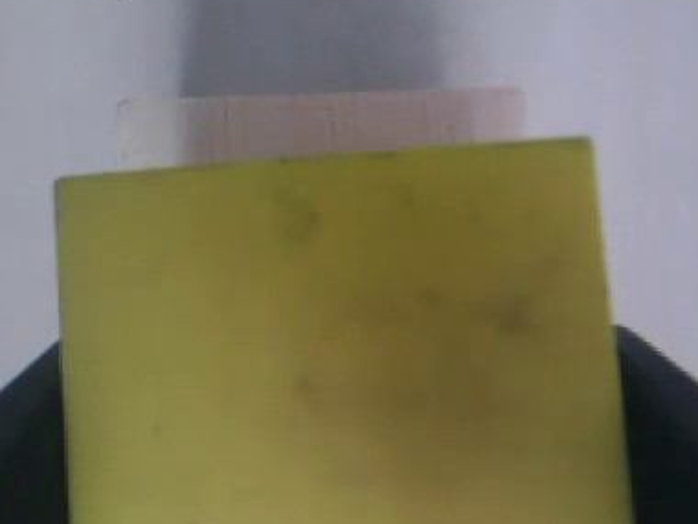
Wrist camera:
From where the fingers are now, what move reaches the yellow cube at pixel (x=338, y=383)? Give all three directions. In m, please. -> Head 0.001 metres to the left, 0.016 metres up and 0.019 metres back.
